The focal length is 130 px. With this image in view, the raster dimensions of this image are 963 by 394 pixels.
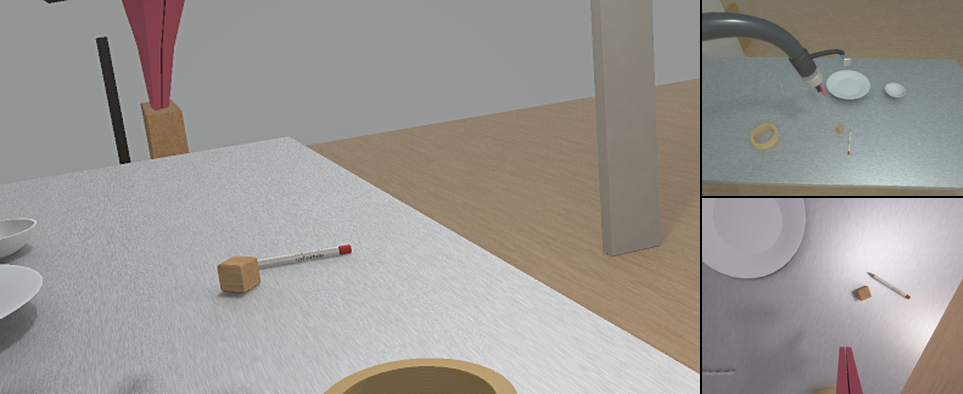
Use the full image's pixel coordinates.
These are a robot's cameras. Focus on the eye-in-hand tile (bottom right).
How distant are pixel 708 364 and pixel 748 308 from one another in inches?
6.09

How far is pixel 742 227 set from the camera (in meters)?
0.235

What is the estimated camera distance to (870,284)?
26.7cm

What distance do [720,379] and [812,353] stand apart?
210 millimetres

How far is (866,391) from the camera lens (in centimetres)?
30.3

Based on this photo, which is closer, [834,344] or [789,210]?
[789,210]

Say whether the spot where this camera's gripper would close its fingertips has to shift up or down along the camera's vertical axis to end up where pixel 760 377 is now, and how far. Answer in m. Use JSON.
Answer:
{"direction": "down", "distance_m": 0.132}

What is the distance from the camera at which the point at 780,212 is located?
0.235m

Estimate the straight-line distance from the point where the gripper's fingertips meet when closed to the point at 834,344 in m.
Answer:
0.173

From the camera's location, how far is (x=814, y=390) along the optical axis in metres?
0.296

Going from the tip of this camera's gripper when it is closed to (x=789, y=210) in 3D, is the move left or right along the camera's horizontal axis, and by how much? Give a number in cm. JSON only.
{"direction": "left", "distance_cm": 8.9}

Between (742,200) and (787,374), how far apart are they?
0.358 m

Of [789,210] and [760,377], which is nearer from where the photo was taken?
[789,210]

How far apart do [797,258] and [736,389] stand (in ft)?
1.054

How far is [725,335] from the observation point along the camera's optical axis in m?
0.266

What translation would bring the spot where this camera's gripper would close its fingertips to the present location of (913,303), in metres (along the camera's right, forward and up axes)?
(0.167, 0.159, 0.033)

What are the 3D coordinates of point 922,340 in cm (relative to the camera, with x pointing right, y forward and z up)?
(20.7, 29.2, -10.2)

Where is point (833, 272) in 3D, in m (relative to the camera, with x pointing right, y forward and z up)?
(0.001, 0.260, 0.047)

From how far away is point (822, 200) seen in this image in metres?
0.239

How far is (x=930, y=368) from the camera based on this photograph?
1095 millimetres

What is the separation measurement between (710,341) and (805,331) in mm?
197

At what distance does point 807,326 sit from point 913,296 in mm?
239

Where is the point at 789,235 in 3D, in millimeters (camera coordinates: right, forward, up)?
(-80, 234, 111)

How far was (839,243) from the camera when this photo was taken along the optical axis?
0.827ft

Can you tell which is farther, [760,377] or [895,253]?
[760,377]
